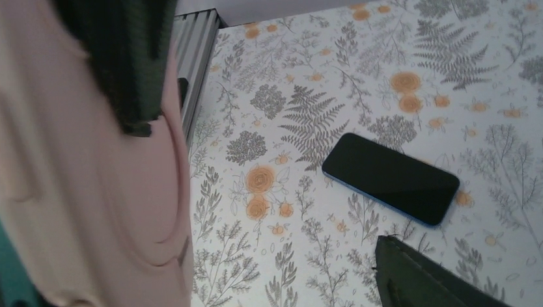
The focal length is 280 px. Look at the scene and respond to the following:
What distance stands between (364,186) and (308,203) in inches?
2.79

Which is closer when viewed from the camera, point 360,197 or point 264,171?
point 360,197

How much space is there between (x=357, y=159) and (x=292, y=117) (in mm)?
119

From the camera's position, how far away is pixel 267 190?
1.216 ft

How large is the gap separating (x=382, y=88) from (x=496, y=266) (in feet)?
0.837

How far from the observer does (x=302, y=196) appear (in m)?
0.354

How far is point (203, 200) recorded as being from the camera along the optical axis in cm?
38.8

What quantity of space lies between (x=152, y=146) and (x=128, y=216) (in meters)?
0.021

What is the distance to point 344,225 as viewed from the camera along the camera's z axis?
0.323 metres

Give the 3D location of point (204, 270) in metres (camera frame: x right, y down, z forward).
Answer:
(-0.081, 0.142, 0.338)

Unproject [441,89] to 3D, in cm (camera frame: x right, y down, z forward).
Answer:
(23.4, -8.8, 38.2)

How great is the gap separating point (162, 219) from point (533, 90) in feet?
1.513

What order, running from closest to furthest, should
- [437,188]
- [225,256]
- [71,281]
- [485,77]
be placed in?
[71,281]
[437,188]
[225,256]
[485,77]

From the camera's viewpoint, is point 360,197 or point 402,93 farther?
point 402,93

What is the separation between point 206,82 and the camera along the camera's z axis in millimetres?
509

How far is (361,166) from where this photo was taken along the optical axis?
34.7cm

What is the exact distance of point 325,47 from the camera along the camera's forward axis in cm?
47.8

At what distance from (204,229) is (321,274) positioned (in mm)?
159

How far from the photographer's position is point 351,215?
327mm

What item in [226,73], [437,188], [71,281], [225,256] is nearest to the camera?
[71,281]

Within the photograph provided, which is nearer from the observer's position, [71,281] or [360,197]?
[71,281]

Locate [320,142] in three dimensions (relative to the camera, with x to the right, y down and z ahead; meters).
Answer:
(0.068, -0.015, 0.387)

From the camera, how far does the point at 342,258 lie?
0.306m
